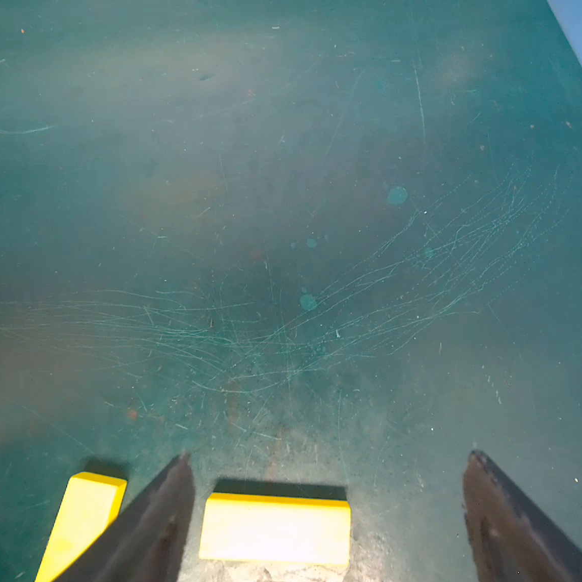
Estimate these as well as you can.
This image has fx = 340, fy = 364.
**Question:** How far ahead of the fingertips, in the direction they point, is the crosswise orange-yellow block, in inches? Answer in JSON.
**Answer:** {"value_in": 2.6}

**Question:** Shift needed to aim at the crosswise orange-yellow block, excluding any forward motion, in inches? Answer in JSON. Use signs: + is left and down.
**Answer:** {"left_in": 1.2, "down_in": 5.2}

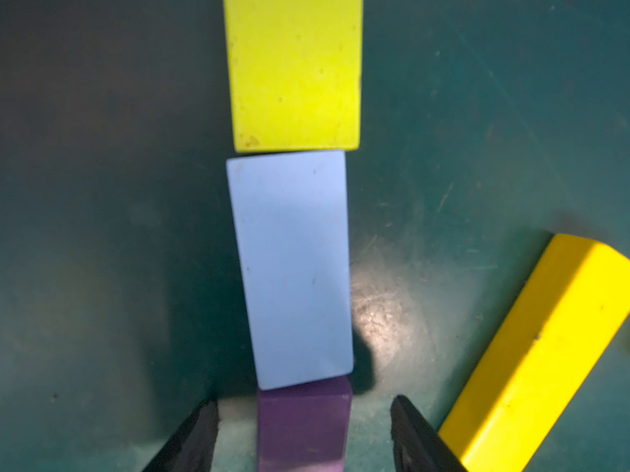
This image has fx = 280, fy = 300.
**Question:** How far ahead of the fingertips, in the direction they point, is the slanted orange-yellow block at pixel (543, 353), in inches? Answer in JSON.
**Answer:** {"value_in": 0.3}

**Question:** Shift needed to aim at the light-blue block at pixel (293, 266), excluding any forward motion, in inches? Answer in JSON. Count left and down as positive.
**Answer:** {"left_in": 0.1, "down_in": -1.9}

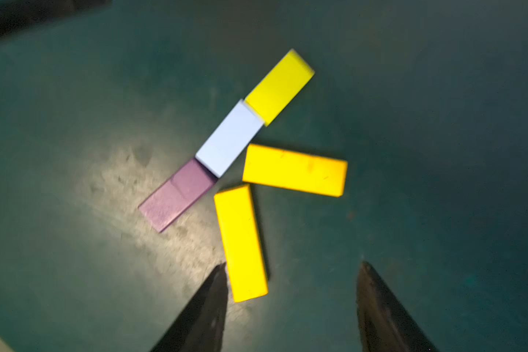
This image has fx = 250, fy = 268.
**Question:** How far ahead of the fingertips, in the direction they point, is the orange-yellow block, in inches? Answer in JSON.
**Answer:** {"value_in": 3.7}

